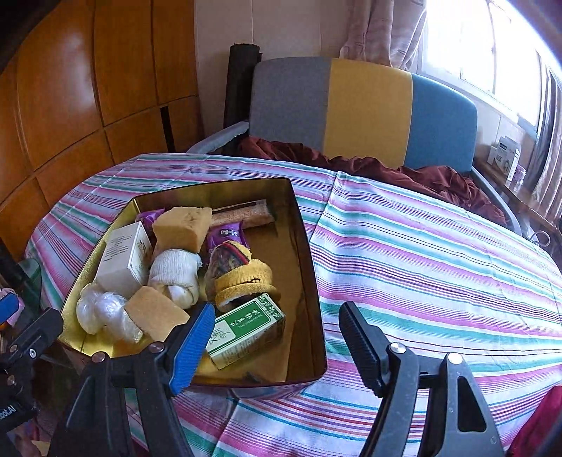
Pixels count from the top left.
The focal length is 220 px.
- So how far away from us is the desk at (439, 253) in this picture?
- 10.6 inches
- How far from the spot at pixel (389, 271) is the spot at pixel (308, 112)?
- 33.6 inches
- I'm checking: the spot at pixel (134, 232) further than 4.3 inches from the camera?
- Yes
- closest to cam between the spot at pixel (308, 112) and the spot at pixel (377, 254)?
- The spot at pixel (377, 254)
- From the camera, how far is the spot at pixel (380, 230)?
- 12.0 inches
- Tell me how far into the scene the spot at pixel (265, 365) sits, measured from the camera.
- 6.8 inches
